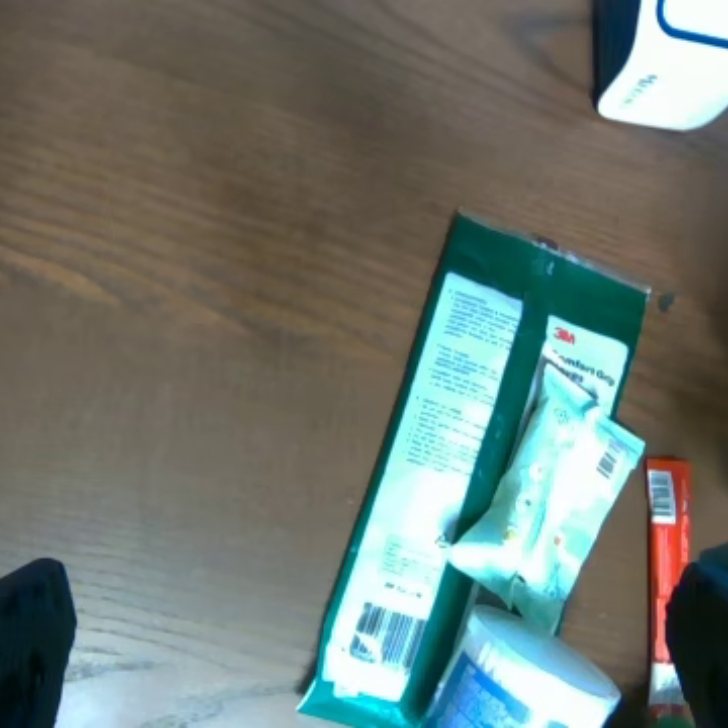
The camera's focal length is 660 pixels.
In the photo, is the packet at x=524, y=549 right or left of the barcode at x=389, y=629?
Right.
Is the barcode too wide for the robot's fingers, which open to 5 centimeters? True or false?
False.
